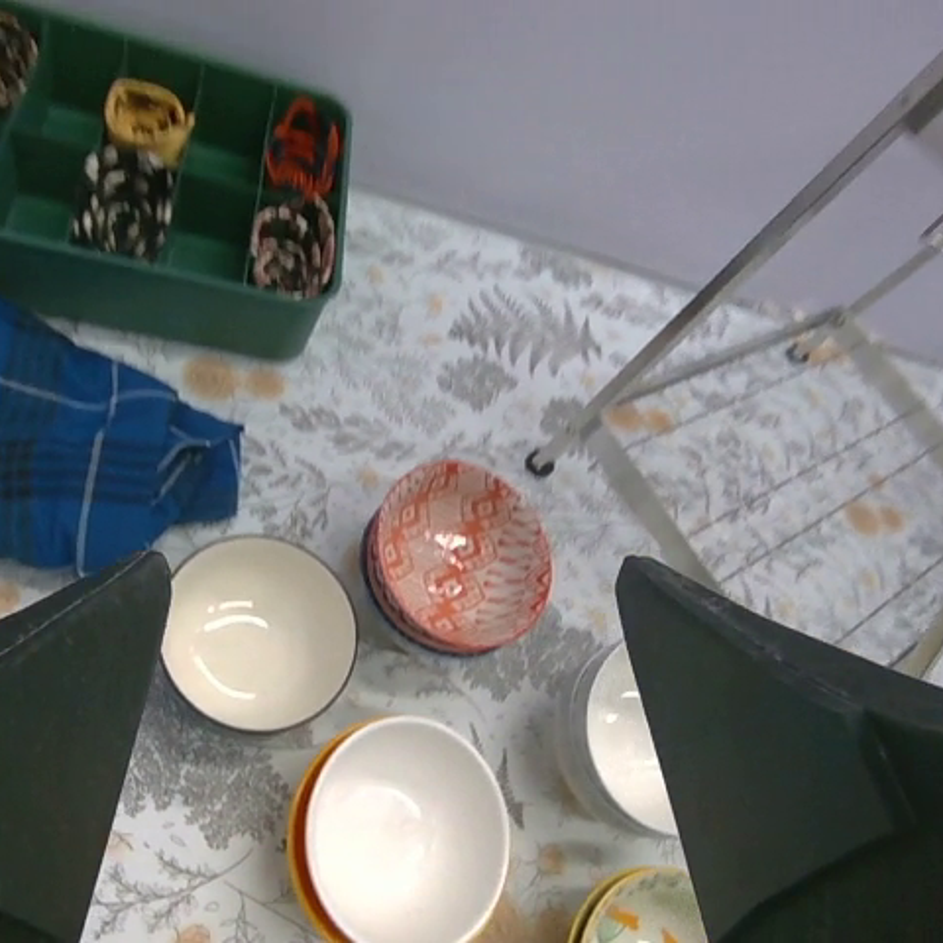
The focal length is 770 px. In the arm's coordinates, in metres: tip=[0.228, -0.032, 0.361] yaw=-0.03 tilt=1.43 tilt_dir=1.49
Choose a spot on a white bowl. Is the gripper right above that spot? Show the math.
White bowl: at (260, 647)
Spot straight below the gripper: (186, 810)
Gap right in the picture ~ 0.028 m
Gap up in the picture ~ 0.093 m
Picture right, in the arm's axes = (cos(yaw), sin(yaw)) = (cos(-0.03), sin(-0.03)) = (1.000, -0.030)
Picture up, in the arm's axes = (-sin(yaw), cos(yaw)) = (0.030, 1.000)
Move = gap right * picture right + gap up * picture up = 0.028 * (1.000, -0.030) + 0.093 * (0.030, 1.000) = (0.031, 0.092) m
Goal = tip + move = (0.228, -0.032) + (0.031, 0.092) = (0.259, 0.060) m
Length of the move = sqrt(0.031**2 + 0.092**2) = 0.097 m
Lined up (within 0.02 m)? 0.097 >= 0.02, so no
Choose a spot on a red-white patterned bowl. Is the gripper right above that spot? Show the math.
Red-white patterned bowl: at (460, 549)
Spot straight below the gripper: (186, 810)
Gap right in the picture ~ 0.148 m
Gap up in the picture ~ 0.165 m
Picture right, in the arm's axes = (cos(yaw), sin(yaw)) = (cos(-0.03), sin(-0.03)) = (1.000, -0.030)
Picture up, in the arm's axes = (-sin(yaw), cos(yaw)) = (0.030, 1.000)
Move = gap right * picture right + gap up * picture up = 0.148 * (1.000, -0.030) + 0.165 * (0.030, 1.000) = (0.153, 0.161) m
Goal = tip + move = (0.228, -0.032) + (0.153, 0.161) = (0.381, 0.129) m
Length of the move = sqrt(0.153**2 + 0.161**2) = 0.222 m
Lined up (within 0.02 m)? 0.222 >= 0.02, so no
